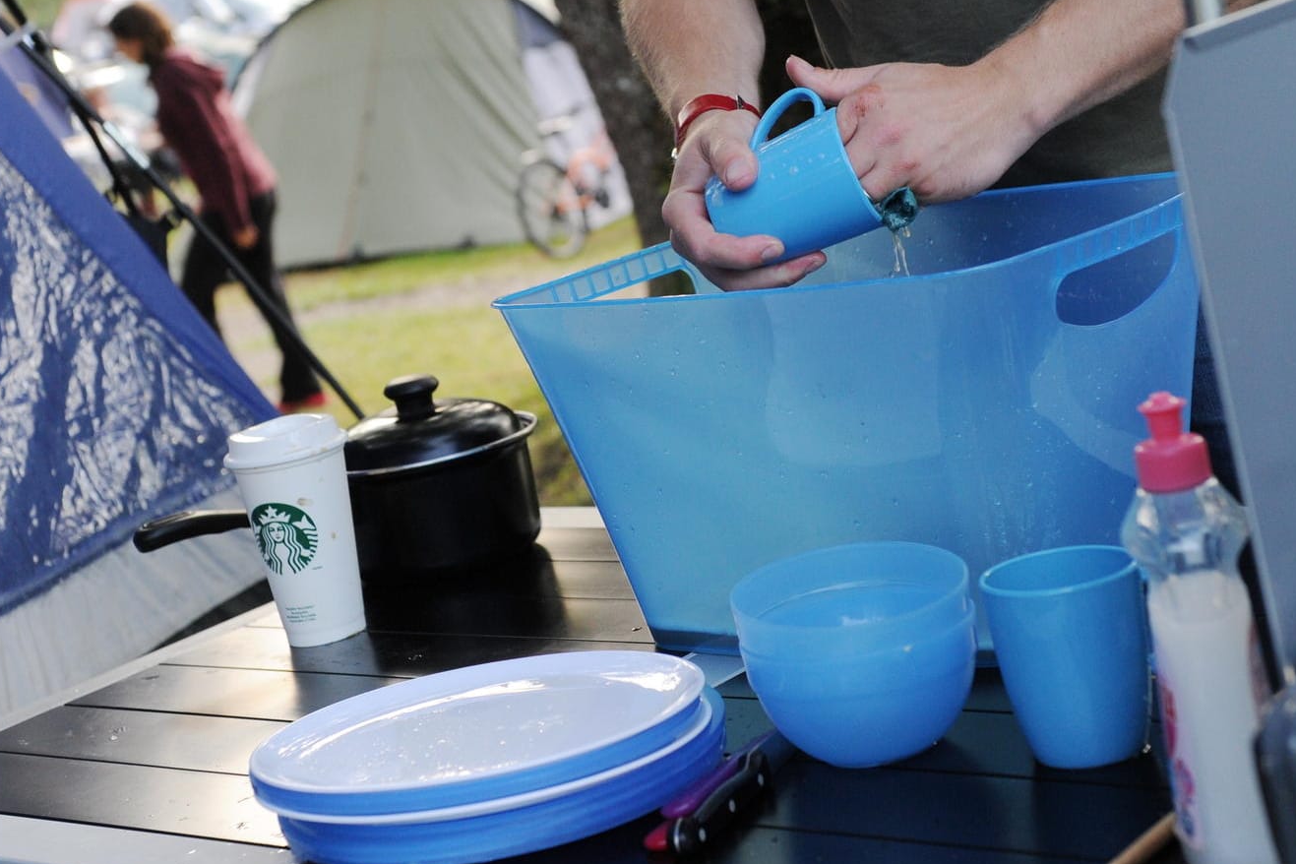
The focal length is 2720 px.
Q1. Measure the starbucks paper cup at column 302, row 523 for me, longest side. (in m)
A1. approximately 0.15 meters

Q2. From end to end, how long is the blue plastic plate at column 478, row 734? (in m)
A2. approximately 0.24 meters

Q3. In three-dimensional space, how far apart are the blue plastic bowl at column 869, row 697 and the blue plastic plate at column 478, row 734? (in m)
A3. approximately 0.22 meters

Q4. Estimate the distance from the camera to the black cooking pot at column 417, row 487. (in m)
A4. approximately 1.90 meters

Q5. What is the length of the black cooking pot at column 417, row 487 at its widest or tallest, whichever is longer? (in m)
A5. approximately 0.28 meters

